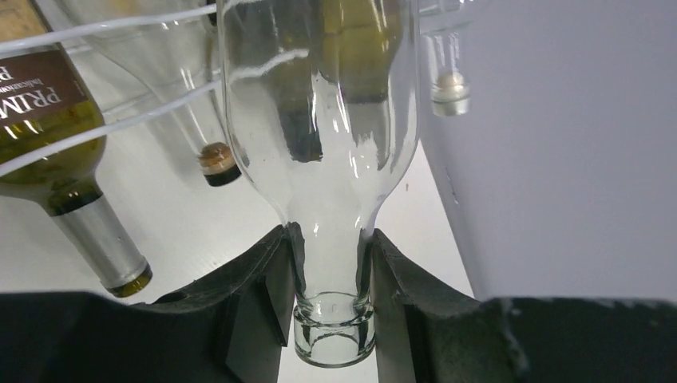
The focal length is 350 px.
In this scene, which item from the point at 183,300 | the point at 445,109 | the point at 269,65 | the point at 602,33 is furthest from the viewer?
the point at 602,33

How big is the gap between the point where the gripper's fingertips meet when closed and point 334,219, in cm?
3.8

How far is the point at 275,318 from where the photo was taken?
0.340 feet

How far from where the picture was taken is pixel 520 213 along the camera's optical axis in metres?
0.61

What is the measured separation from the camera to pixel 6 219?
22.0 centimetres

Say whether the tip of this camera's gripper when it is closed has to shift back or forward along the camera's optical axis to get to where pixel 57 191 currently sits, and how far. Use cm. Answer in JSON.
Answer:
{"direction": "forward", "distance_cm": 4.0}

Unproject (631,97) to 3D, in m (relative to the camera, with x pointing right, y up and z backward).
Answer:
(0.318, 0.108, -0.378)

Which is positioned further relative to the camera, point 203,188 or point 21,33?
point 203,188

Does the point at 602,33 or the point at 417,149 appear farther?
the point at 417,149

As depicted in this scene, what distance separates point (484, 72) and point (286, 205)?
441 millimetres

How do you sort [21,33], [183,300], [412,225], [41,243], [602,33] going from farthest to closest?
[412,225] → [602,33] → [41,243] → [21,33] → [183,300]

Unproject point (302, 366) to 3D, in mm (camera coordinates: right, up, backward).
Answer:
(-51, -218, -439)

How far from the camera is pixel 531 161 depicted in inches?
20.40

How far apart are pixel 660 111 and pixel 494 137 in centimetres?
19.3

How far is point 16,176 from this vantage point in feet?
0.57

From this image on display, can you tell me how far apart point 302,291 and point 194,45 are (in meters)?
0.16

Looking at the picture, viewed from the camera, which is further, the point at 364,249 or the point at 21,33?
the point at 21,33

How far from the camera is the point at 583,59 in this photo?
38.0cm

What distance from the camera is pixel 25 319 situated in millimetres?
32

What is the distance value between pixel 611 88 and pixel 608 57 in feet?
0.12

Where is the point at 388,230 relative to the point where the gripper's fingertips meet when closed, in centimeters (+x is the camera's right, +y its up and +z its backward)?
(7.4, -3.7, -38.6)

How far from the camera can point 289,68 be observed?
0.314 ft

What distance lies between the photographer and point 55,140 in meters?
0.17

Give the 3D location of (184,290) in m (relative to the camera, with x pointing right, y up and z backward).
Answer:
(-0.037, -0.022, -0.081)

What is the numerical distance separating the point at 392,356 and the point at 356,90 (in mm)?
71

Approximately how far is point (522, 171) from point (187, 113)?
0.49 m

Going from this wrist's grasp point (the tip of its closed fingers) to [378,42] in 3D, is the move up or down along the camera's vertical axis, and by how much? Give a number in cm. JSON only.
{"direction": "up", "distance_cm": 6.1}
